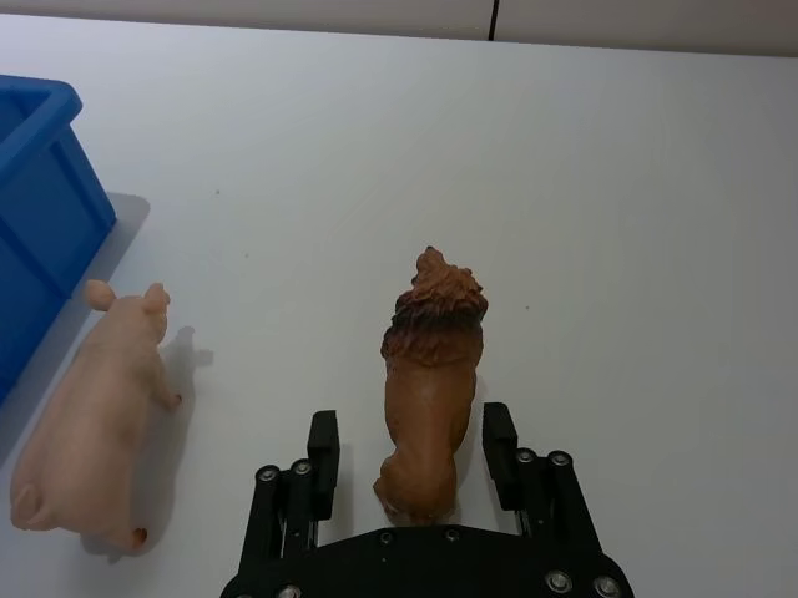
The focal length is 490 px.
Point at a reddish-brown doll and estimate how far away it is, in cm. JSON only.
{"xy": [430, 375], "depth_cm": 17.0}
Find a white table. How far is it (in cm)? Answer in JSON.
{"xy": [648, 224], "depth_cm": 28.0}
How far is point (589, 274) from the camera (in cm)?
25.6
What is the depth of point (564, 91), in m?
0.365
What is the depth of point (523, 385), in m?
0.213
